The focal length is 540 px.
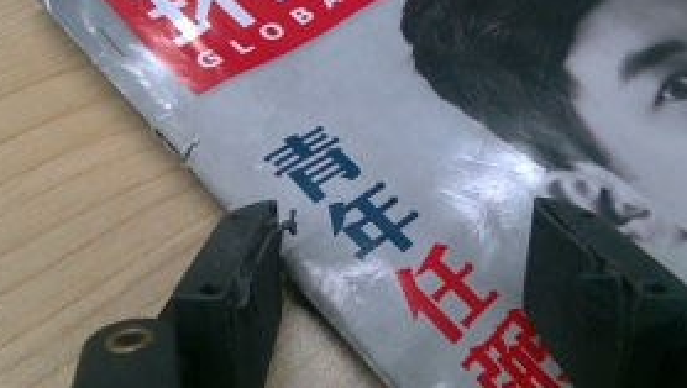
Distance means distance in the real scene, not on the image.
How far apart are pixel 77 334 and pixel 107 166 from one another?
40 mm

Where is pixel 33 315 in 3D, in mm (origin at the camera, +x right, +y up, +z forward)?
(-61, -24, 105)

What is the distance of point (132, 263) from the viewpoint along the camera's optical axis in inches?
4.40

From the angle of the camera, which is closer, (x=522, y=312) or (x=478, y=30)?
(x=522, y=312)

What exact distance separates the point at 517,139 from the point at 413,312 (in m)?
0.05

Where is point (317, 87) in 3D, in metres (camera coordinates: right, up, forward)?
(-0.006, 0.026, 0.132)

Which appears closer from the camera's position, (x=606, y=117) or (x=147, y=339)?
(x=147, y=339)

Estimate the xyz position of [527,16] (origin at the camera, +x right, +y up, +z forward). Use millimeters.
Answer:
(51, 49, 150)

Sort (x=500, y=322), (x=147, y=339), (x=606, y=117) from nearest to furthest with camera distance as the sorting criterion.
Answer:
(x=147, y=339) < (x=500, y=322) < (x=606, y=117)

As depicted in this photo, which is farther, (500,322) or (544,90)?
(544,90)

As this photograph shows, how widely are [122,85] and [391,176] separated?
0.222ft

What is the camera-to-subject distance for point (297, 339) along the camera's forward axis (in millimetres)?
104

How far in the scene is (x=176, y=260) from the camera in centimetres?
11.2

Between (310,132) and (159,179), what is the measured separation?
36 millimetres

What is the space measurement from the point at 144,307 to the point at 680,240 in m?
0.11

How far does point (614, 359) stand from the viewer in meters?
0.07

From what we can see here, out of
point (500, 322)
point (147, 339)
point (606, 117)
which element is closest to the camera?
point (147, 339)

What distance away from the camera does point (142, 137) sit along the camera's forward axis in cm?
12.9

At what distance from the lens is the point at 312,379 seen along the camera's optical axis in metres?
0.10

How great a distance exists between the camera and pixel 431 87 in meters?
0.13

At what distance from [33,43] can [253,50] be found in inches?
2.39

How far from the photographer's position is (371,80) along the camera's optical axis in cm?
13.5

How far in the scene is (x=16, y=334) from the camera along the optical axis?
103mm
